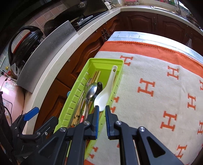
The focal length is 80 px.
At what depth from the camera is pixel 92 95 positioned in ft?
0.674

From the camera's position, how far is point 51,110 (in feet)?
0.946

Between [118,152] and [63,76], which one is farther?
[63,76]

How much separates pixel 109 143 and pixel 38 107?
26.4 cm

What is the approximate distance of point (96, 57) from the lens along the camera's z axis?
0.999 feet

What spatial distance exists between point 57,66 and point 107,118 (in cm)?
25.5

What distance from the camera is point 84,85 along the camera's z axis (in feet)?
0.810

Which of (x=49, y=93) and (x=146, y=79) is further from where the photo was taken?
(x=49, y=93)

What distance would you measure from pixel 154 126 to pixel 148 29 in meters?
0.828

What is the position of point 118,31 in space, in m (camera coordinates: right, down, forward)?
(0.100, -0.328, 0.363)

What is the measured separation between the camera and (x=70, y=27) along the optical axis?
0.267 m

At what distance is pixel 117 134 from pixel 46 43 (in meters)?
0.351

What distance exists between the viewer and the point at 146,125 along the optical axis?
0.145 metres

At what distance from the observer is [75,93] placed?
0.720 ft

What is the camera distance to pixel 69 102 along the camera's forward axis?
0.206 m

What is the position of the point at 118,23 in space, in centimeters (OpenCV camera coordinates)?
(15.1, -58.2, 51.3)

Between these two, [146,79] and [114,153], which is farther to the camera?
[146,79]
